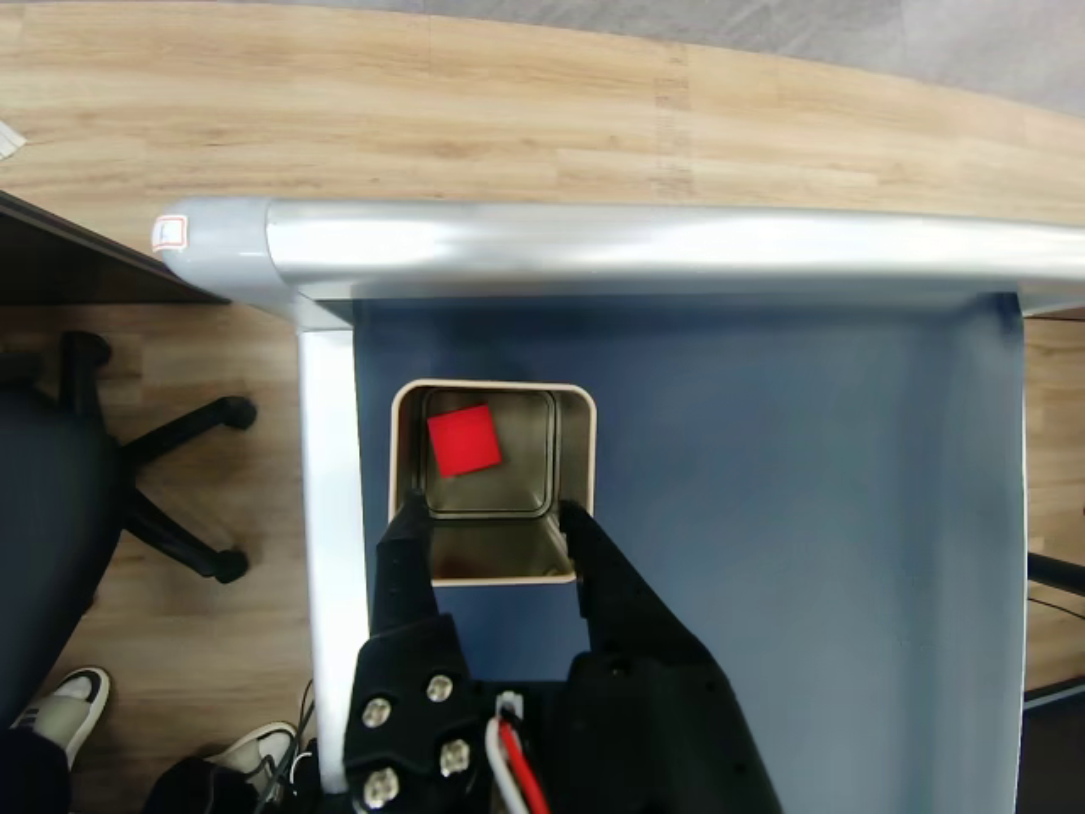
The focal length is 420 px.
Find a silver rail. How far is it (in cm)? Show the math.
Location: (333, 511)
Endpoints: (308, 561), (364, 558)
Size in pixels = sqrt((364 - 308)^2 + (561 - 558)^2) = 56 px
True size: about 2.9 cm
Depth = focal length * true size / size in pixels = 420 * 2.9 / 56 = 21.8 cm
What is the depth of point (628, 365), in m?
0.25
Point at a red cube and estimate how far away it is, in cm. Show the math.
Location: (461, 440)
Endpoints: (432, 449), (496, 433)
Size in pixels = sqrt((496 - 432)^2 + (449 - 433)^2) = 66 px
True size: about 3.4 cm
Depth = focal length * true size / size in pixels = 420 * 3.4 / 66 = 21.6 cm
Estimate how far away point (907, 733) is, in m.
0.29
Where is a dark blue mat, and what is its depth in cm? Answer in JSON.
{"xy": [780, 511], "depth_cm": 27.1}
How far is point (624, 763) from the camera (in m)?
0.07
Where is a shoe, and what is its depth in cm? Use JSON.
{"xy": [60, 704], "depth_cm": 71.0}
